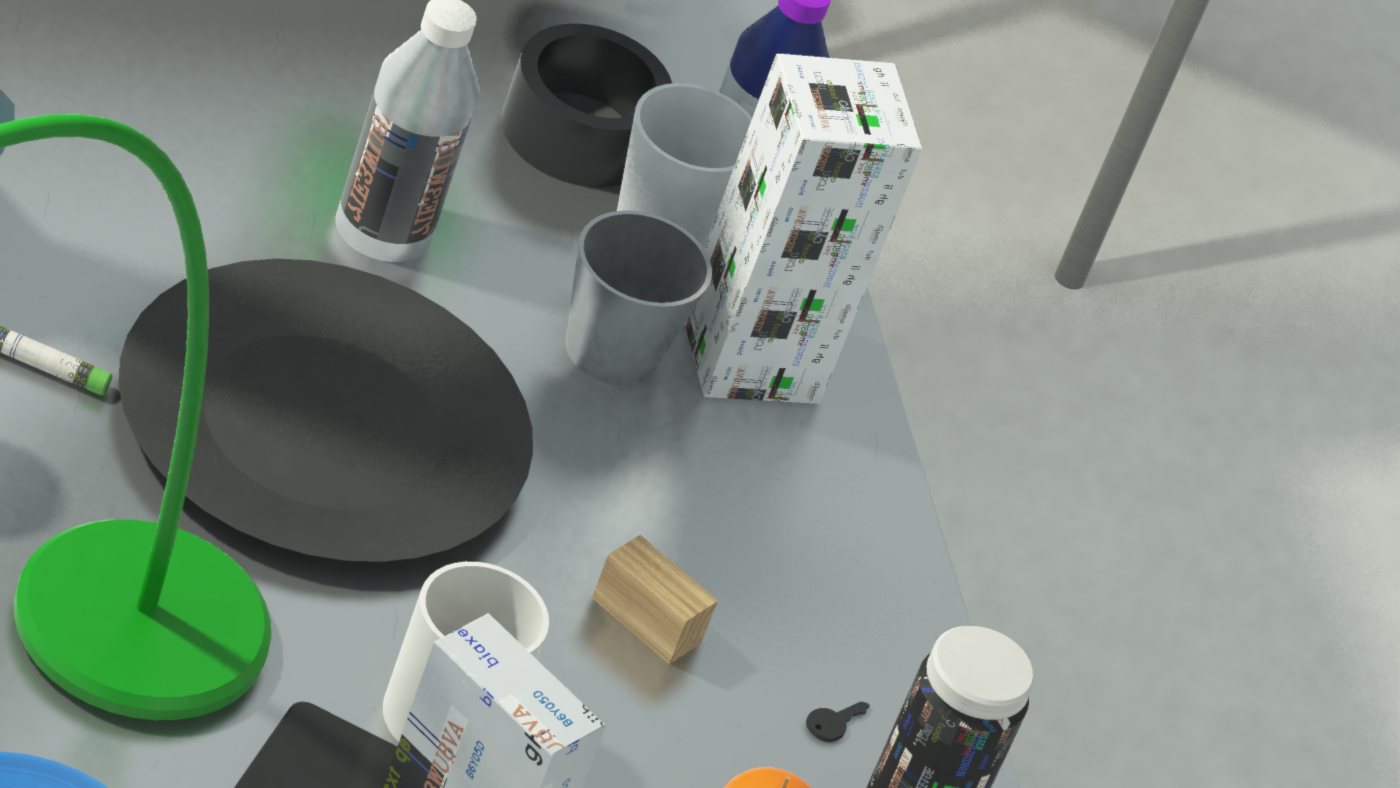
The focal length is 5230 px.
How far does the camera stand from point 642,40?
334.2 cm

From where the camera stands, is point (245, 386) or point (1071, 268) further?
point (1071, 268)

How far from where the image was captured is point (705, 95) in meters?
3.17

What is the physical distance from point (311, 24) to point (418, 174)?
224 mm

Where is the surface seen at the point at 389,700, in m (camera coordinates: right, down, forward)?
(-0.169, 0.167, 2.850)

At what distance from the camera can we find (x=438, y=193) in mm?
3100

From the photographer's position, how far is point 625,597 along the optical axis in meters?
2.95

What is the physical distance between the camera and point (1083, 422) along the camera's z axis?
447.6cm

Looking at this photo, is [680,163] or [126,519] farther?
[680,163]

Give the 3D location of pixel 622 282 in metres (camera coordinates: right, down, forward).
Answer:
(-0.046, -0.067, 3.124)

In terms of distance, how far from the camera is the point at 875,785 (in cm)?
285.9

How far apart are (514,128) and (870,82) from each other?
0.29 meters

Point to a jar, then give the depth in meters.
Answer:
(958, 713), 2.793 meters

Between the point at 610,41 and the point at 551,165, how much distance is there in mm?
95

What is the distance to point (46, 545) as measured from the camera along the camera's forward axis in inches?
112.53

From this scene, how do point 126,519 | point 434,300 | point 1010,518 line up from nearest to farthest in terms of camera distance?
point 126,519, point 434,300, point 1010,518

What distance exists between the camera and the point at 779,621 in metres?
3.00

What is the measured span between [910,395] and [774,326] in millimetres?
1364
